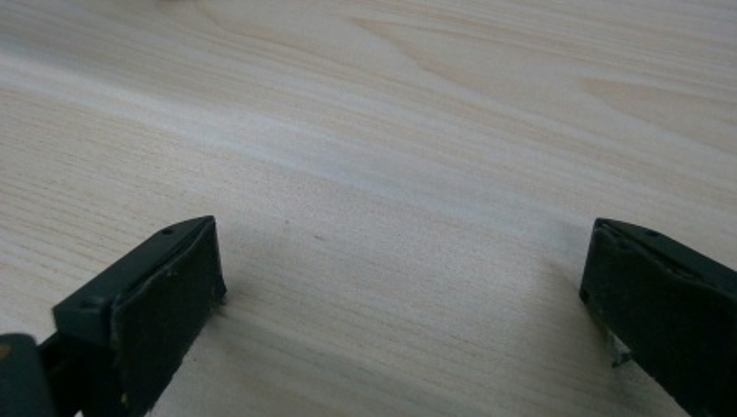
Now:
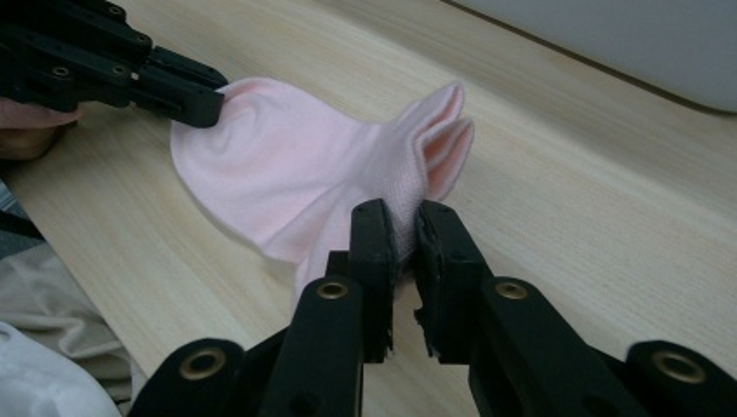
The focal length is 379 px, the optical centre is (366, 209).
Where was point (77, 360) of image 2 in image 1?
out of view
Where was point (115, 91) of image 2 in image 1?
moved
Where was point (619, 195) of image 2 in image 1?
[23, 94]
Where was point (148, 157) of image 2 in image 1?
out of view
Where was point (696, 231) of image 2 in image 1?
[98, 113]
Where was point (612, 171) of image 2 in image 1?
[24, 70]
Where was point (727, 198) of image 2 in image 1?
[141, 74]
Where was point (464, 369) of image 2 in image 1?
out of view
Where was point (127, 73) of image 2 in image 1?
moved
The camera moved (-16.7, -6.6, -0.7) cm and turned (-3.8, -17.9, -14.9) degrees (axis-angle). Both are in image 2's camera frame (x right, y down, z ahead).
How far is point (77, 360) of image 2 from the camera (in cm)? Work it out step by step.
In image 1: out of view, so can't triangulate
Depth ≈ 21.9 cm
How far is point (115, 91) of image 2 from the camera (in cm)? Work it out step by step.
In image 1: it moved, so can't triangulate
Depth ≈ 17.5 cm
